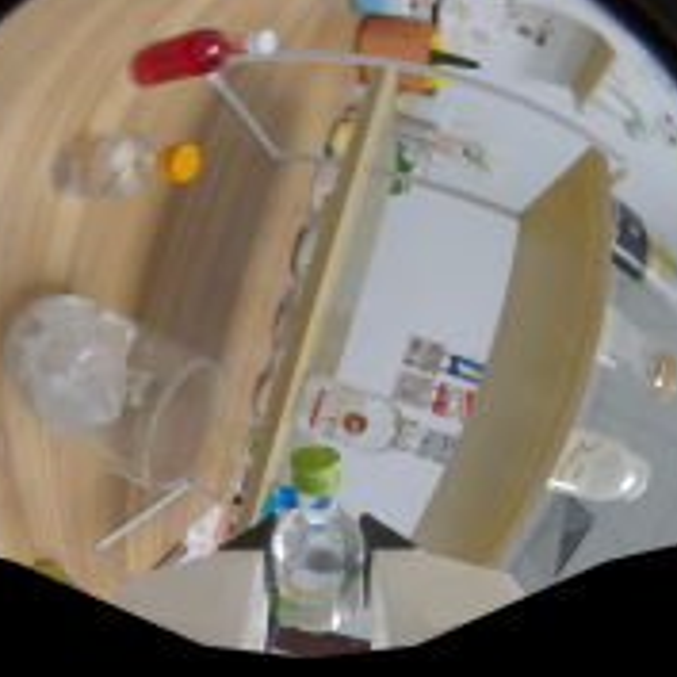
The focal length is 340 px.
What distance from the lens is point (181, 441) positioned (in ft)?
0.48

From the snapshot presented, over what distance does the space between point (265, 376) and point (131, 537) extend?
399mm

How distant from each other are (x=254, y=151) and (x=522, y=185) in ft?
5.23

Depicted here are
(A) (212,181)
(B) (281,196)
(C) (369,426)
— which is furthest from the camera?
(B) (281,196)

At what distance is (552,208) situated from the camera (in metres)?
0.24

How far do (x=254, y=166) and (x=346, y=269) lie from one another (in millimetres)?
221

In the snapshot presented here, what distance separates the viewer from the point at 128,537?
28.3cm

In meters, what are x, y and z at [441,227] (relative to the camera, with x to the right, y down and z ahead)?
(0.640, -0.682, 1.909)

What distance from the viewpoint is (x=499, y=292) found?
188.3 cm

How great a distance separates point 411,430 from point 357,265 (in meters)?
1.86

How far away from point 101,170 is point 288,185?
1.268 ft

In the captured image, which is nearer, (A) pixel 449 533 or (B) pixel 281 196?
(A) pixel 449 533

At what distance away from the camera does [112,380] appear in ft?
0.34

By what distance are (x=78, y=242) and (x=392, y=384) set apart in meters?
1.93

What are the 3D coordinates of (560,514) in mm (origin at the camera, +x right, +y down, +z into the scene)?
(1592, 1180, 1686)

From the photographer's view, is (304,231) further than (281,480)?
Yes

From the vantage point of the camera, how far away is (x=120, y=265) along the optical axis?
8.23 inches

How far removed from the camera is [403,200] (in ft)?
6.33

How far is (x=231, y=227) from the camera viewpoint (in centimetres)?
35.4

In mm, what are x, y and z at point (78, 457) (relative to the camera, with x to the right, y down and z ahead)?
(-213, 96, 200)

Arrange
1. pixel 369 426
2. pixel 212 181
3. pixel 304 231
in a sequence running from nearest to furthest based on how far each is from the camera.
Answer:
pixel 369 426, pixel 212 181, pixel 304 231

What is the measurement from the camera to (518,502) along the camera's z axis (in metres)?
0.17
